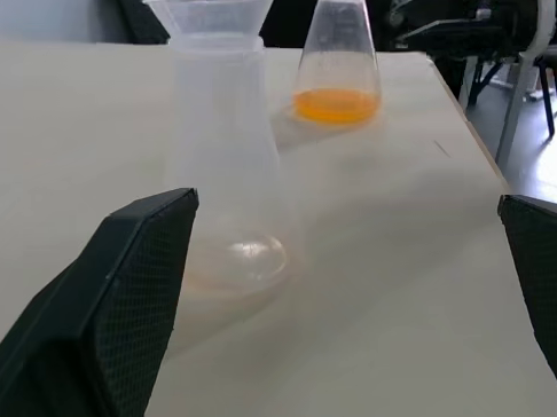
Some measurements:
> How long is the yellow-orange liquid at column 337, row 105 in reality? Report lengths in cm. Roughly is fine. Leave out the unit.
9
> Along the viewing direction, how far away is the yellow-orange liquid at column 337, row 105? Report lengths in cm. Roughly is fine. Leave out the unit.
46
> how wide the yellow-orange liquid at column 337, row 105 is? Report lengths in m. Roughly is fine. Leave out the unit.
0.04
